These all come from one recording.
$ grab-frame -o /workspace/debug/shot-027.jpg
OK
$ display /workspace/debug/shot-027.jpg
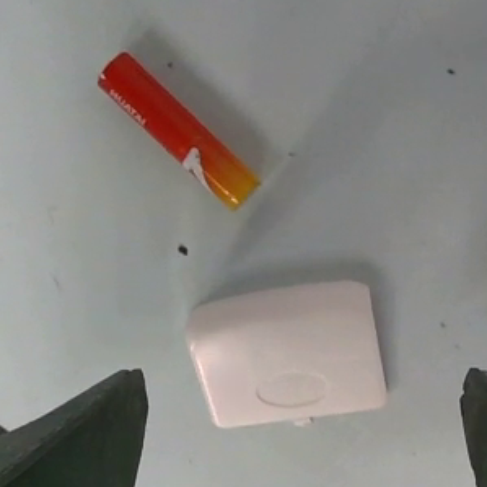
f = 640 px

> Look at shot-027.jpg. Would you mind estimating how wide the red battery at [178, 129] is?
1.0 cm
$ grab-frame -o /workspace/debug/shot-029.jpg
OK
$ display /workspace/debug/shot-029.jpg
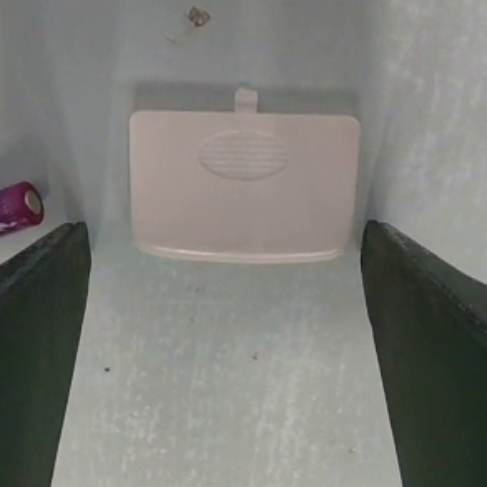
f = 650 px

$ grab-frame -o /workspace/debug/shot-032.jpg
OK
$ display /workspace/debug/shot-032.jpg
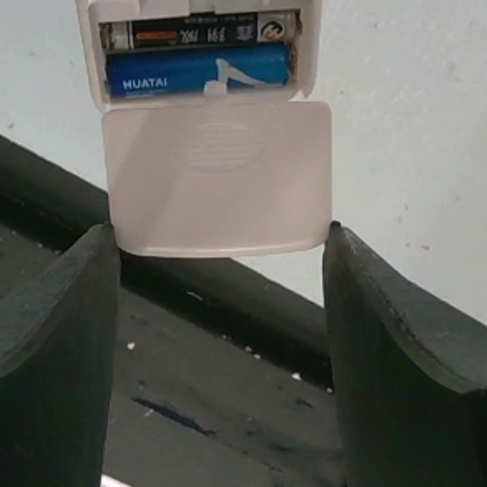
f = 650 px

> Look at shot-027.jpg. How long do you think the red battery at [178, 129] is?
4.4 cm
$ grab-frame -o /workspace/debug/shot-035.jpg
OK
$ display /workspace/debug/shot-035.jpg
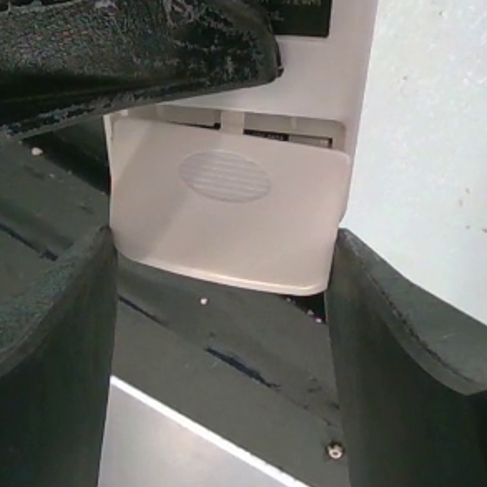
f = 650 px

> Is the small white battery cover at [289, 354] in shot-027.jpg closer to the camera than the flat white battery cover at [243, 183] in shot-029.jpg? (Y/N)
N
